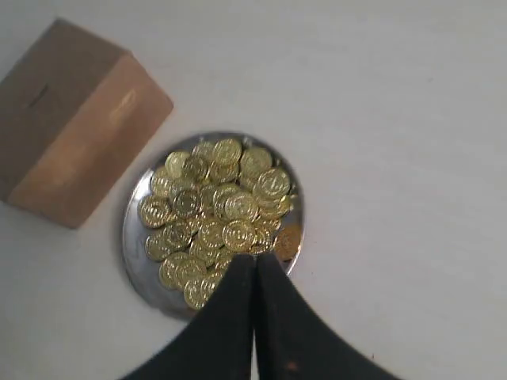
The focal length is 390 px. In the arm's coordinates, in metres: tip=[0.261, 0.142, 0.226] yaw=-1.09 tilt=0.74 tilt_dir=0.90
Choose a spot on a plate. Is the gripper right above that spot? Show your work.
Plate: at (135, 262)
Going straight down, the gripper lands at: (344, 295)
Error right in the picture: about -0.212 m
Error up in the picture: about 0.032 m
Picture right, in the arm's axes = (cos(yaw), sin(yaw)) = (cos(-1.09), sin(-1.09)) = (0.462, -0.887)
Picture up, in the arm's axes = (-sin(yaw), cos(yaw)) = (0.887, 0.462)
Move = error right * picture right + error up * picture up = -0.212 * (0.462, -0.887) + 0.032 * (0.887, 0.462) = (-0.070, 0.203) m
Goal = tip + move = (0.261, 0.142) + (-0.070, 0.203) = (0.191, 0.345) m
Distance to move = sqrt((-0.070)^2 + 0.203^2) = 0.215 m
Lined up (within 0.02 m)? 0.215 >= 0.02, so no
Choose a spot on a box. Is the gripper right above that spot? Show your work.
Box: at (70, 119)
Going straight down, the gripper lands at: (344, 295)
Error right in the picture: about -0.239 m
Error up in the picture: about 0.160 m
Picture right, in the arm's axes = (cos(yaw), sin(yaw)) = (cos(-1.09), sin(-1.09)) = (0.462, -0.887)
Picture up, in the arm's axes = (-sin(yaw), cos(yaw)) = (0.887, 0.462)
Move = error right * picture right + error up * picture up = -0.239 * (0.462, -0.887) + 0.160 * (0.887, 0.462) = (0.032, 0.286) m
Goal = tip + move = (0.261, 0.142) + (0.032, 0.286) = (0.293, 0.428) m
Distance to move = sqrt(0.032^2 + 0.286^2) = 0.288 m
Lined up (within 0.02 m)? 0.288 >= 0.02, so no
